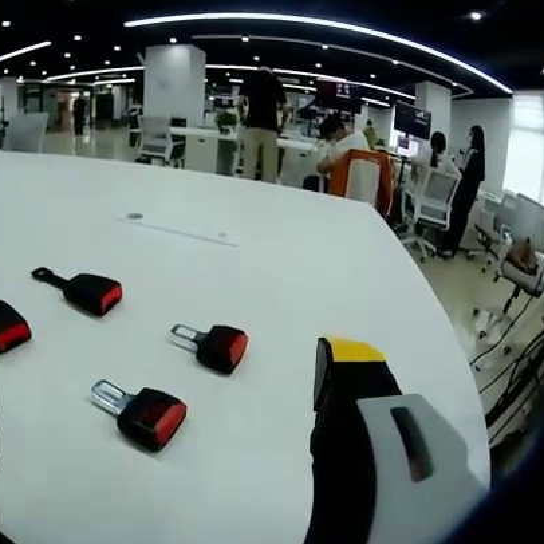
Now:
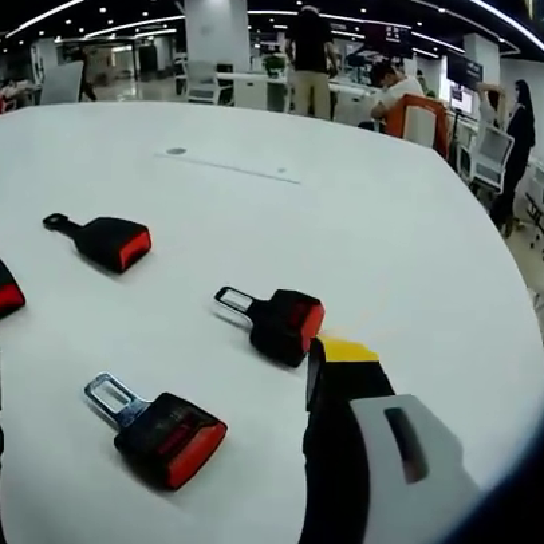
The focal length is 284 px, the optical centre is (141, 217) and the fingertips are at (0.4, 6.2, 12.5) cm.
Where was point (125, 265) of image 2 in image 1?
[104, 310]
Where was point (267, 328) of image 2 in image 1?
[207, 350]
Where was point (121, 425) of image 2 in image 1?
[116, 411]
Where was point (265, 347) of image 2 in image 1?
[207, 362]
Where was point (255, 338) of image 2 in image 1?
[199, 356]
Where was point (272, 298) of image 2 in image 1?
[210, 330]
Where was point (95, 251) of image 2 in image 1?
[80, 299]
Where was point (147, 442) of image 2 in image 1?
[137, 417]
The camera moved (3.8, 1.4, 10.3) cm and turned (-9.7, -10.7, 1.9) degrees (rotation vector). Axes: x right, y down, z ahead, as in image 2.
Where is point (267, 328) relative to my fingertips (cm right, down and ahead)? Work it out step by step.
In image 1: (207, 350)
Lens distortion: too large to triangulate
Depth by eye ≈ 17.5 cm
Right of the camera ≈ 8.8 cm
Down from the camera ≈ 7.8 cm
Offset = (right, down, depth) - fingertips = (8.8, 7.8, 17.5) - (0.4, 6.2, 12.5) = (8.4, 1.6, 5.0) cm
Between the fingers? no
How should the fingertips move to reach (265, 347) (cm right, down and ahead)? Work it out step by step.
In image 1: (207, 362)
Lens distortion: too large to triangulate
Depth by eye ≈ 17.5 cm
Right of the camera ≈ 8.9 cm
Down from the camera ≈ 9.4 cm
Offset = (right, down, depth) - fingertips = (8.9, 9.4, 17.5) - (0.4, 6.2, 12.5) = (8.5, 3.2, 5.0) cm
Between the fingers? no
